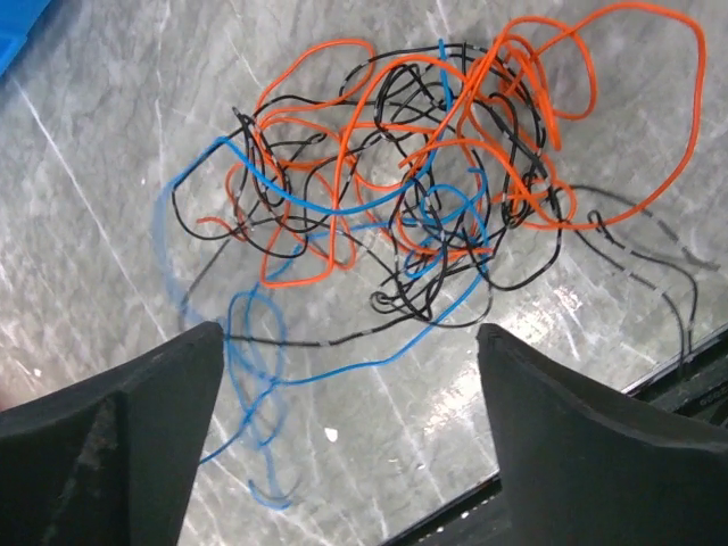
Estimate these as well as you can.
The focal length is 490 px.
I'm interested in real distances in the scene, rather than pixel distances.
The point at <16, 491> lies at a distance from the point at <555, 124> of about 0.197 m.
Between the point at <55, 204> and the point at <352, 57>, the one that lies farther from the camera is the point at <55, 204>.
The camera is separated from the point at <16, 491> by 0.063 m.
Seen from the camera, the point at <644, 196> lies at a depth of 0.195 m.
